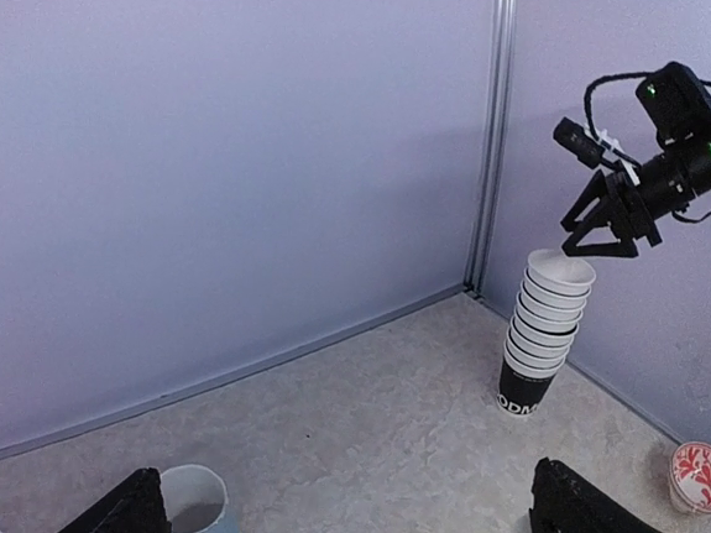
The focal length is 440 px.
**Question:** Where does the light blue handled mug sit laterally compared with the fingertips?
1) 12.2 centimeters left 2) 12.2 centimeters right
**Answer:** 1)

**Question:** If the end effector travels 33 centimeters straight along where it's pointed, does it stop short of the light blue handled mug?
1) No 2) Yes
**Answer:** 1)

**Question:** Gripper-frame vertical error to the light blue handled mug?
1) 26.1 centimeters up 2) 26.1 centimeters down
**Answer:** 2)

